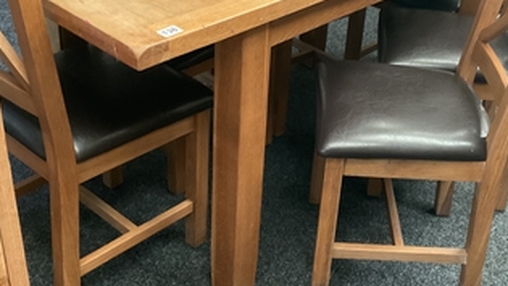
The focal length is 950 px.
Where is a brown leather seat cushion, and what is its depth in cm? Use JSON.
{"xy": [110, 102], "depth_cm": 217.2}
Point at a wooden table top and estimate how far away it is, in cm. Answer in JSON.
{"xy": [226, 7], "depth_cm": 198.2}
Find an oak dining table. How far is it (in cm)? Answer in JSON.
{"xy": [249, 39], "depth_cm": 201.6}
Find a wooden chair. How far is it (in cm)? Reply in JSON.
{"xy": [83, 107], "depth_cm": 214.4}
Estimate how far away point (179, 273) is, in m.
2.41
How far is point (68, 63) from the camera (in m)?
2.28
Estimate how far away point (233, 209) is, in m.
2.21
